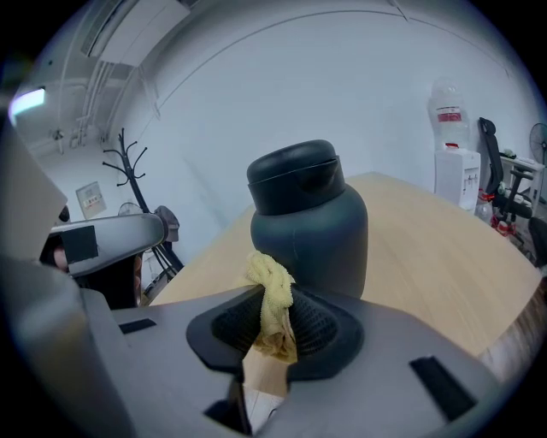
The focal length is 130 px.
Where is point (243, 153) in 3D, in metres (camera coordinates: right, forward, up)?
(-0.278, 1.041, 0.582)

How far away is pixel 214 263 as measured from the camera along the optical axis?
0.480 meters

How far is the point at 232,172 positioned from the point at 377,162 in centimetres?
122.9

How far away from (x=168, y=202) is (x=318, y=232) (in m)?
2.108

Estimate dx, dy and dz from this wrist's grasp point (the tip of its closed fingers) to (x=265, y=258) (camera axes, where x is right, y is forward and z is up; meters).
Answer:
(-0.002, 0.009, 0.019)

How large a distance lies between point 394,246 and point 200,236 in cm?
190.4

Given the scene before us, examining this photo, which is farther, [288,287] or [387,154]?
[387,154]

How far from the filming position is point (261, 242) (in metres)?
0.125

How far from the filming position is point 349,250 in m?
0.104

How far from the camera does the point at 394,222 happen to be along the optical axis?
316 millimetres

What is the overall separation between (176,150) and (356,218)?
1.780 meters

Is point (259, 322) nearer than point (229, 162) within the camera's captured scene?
Yes

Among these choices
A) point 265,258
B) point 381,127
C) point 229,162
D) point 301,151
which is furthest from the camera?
point 229,162

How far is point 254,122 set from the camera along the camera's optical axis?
908mm

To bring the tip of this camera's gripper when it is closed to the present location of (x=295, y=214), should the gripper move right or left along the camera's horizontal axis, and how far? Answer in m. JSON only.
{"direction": "right", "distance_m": 0.024}

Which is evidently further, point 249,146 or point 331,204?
point 249,146

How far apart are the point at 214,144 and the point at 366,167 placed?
1.319m

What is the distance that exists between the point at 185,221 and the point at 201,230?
29.9 cm

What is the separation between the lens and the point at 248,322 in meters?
0.083

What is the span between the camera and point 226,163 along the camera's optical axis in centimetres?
111.7

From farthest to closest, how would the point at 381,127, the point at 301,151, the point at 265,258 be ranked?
1. the point at 381,127
2. the point at 265,258
3. the point at 301,151

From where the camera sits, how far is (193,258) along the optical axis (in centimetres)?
56.5

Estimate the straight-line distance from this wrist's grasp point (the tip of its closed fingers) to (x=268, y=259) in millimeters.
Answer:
20

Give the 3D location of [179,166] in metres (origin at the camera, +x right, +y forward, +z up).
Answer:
(-1.110, 1.245, 0.629)

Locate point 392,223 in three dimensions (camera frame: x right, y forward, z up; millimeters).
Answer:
(355, 317, -9)

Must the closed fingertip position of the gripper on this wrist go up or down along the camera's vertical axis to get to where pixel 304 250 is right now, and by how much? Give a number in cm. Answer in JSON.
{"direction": "up", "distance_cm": 2.7}

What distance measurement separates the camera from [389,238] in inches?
11.07
